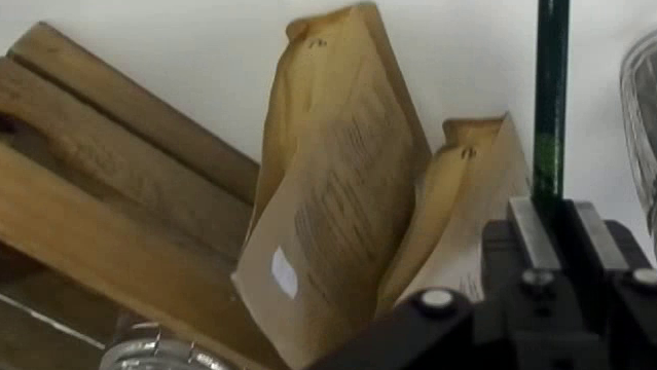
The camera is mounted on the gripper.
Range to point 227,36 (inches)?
16.8
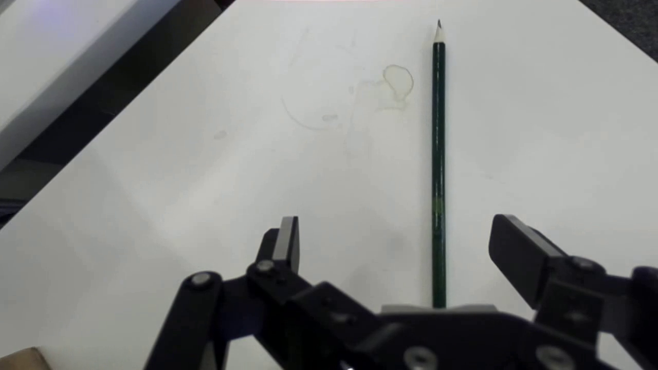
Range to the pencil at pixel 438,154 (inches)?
7.9
